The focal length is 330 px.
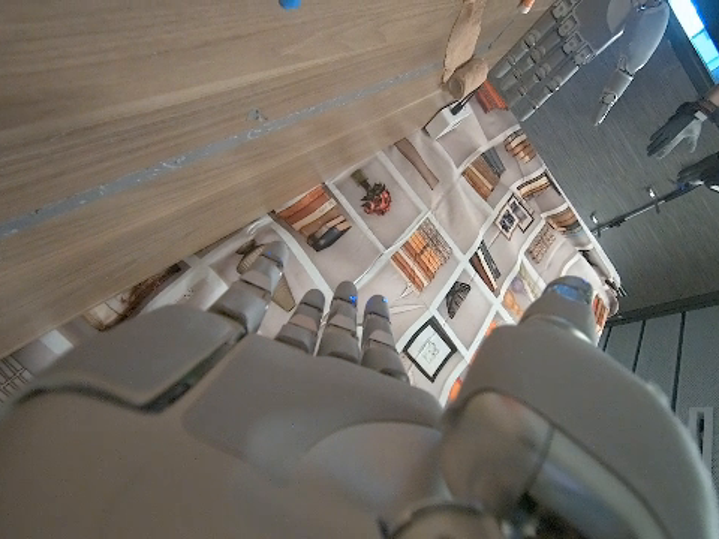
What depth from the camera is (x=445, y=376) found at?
72.8 centimetres

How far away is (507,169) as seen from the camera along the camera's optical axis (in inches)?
43.08

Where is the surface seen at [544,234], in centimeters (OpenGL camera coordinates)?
(61.2, 10.6, -107.8)

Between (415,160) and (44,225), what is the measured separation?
78.0cm

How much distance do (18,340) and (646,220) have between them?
247.2cm

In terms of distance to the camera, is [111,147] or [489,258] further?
[489,258]

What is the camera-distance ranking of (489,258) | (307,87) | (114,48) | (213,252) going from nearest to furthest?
(114,48), (307,87), (213,252), (489,258)

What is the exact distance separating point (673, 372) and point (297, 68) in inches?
87.20

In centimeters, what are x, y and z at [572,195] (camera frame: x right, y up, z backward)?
(131.8, 42.0, -201.2)

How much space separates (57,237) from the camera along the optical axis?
0.293 m

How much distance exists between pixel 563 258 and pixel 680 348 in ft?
4.202

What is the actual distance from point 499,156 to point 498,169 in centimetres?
5.4

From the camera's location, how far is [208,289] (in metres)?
0.544

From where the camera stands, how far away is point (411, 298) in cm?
74.2

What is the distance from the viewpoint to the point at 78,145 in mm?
230

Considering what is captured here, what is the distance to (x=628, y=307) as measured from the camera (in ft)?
6.866

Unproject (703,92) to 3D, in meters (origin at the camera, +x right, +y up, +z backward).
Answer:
(1.580, 0.752, -1.489)

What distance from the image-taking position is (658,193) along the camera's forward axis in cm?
173.7

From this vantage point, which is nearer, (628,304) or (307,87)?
(307,87)

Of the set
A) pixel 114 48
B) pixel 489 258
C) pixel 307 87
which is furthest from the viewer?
pixel 489 258

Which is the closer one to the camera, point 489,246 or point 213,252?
point 213,252

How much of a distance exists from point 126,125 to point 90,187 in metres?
0.064

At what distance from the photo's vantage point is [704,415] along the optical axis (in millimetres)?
1355
